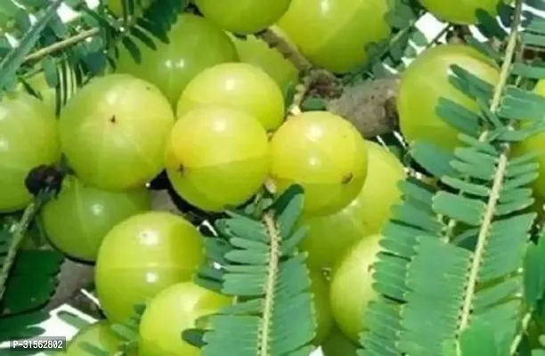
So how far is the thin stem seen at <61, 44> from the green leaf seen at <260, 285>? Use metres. The vector from the thin stem seen at <61, 44> to the green leaf seen at <260, 285> has a length of 0.117 metres.
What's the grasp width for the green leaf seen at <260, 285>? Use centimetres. The physical width of the green leaf seen at <260, 285> comes out to 3.0 centimetres.
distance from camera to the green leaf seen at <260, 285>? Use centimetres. The green leaf seen at <260, 285> sits 48.9 centimetres from the camera.
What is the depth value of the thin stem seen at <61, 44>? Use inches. Along the camera's viewing axis, the thin stem seen at <61, 44> is 22.1 inches out.
